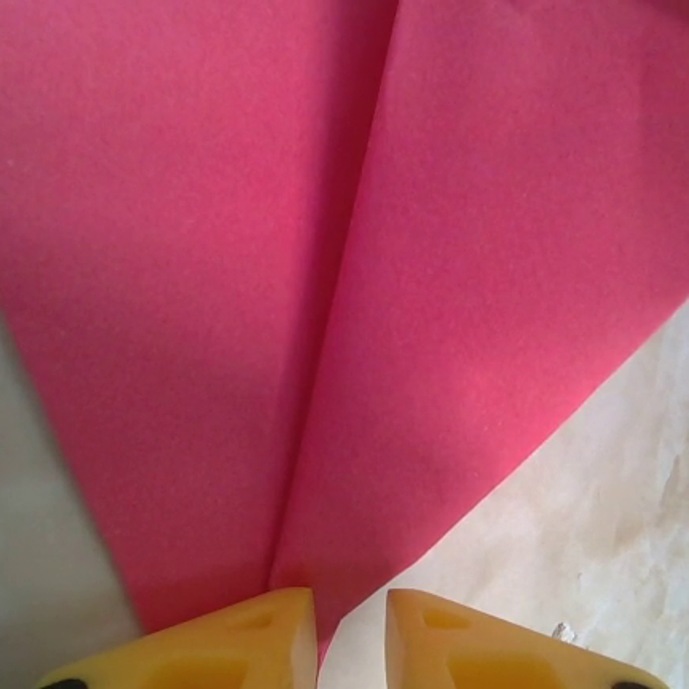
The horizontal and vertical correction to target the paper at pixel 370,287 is 0.3 centimetres right and 4.8 centimetres up.
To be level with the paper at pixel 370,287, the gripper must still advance 0.8 centimetres.
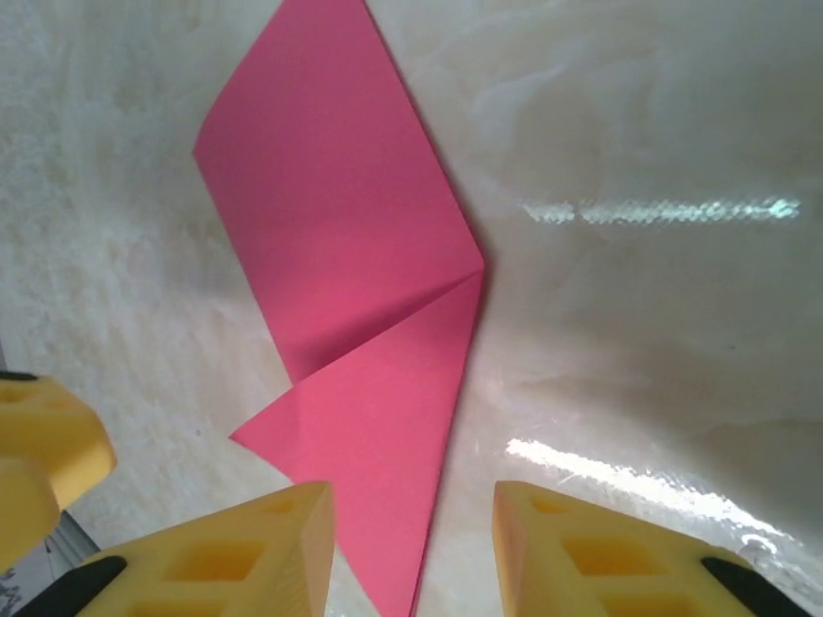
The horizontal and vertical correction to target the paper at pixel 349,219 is 1.9 centimetres left and 3.3 centimetres up.
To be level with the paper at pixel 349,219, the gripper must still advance 7.6 centimetres.
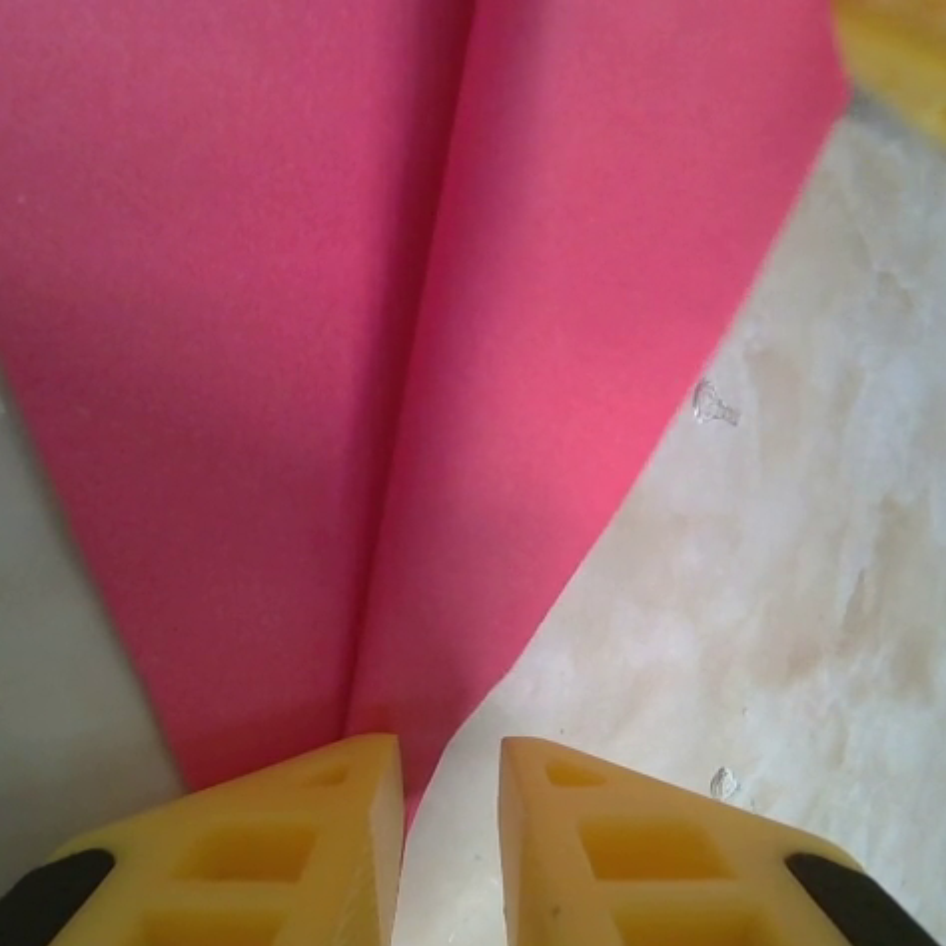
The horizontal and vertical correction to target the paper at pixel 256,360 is 1.9 centimetres left and 4.9 centimetres up.
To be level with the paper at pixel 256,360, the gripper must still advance 0.5 centimetres.
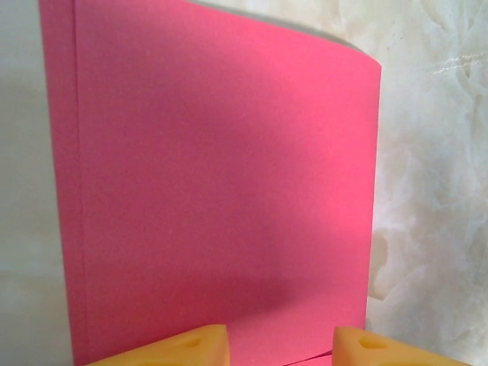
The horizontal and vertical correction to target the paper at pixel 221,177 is 1.5 centimetres left and 4.2 centimetres up.
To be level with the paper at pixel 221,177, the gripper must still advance 1.3 centimetres.
